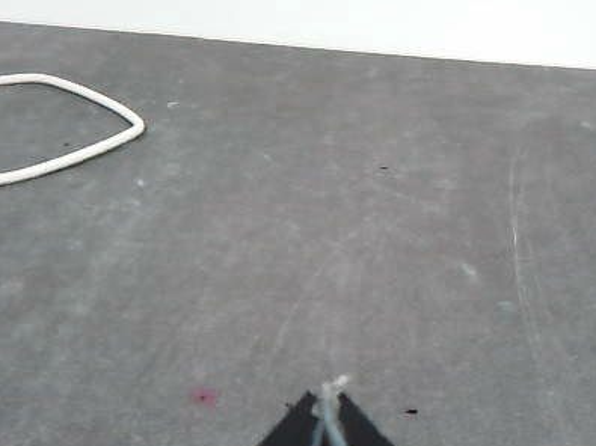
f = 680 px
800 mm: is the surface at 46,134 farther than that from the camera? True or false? false
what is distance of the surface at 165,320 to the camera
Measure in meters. 0.329 m
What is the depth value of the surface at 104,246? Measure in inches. 15.0 in
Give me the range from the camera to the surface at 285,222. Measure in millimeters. 417 mm
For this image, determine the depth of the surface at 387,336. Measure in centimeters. 32.8 cm
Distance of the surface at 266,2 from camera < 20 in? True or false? false
